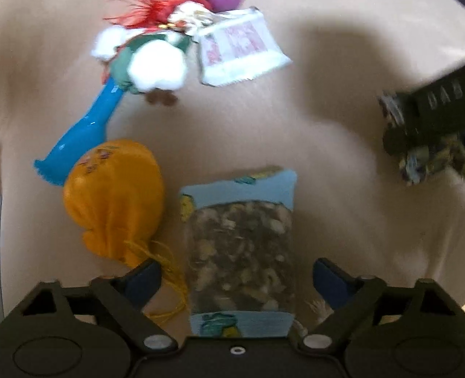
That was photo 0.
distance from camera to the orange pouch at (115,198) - 6.7 in
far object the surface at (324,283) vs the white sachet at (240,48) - the white sachet at (240,48)
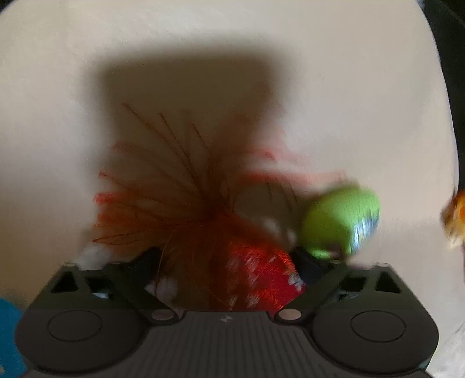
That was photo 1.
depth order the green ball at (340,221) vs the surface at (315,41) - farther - the green ball at (340,221)
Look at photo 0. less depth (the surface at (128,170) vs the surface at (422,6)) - the surface at (128,170)
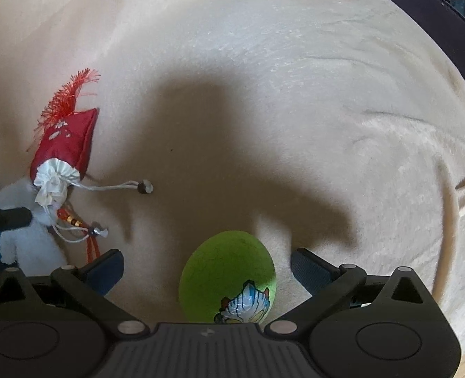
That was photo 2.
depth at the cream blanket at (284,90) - 7.7 in
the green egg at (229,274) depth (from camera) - 4.1 in
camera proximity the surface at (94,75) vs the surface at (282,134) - the surface at (282,134)
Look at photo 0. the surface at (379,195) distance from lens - 7.2 in
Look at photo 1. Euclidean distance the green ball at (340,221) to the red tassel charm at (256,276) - 2.6 in
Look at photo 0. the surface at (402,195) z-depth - 7.0 in
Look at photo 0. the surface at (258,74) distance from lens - 9.7 in
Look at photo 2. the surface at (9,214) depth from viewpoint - 6.7 in
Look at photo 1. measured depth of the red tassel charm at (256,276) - 4.1 in
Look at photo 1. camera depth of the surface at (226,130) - 4.6 in
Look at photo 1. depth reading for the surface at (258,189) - 5.2 in
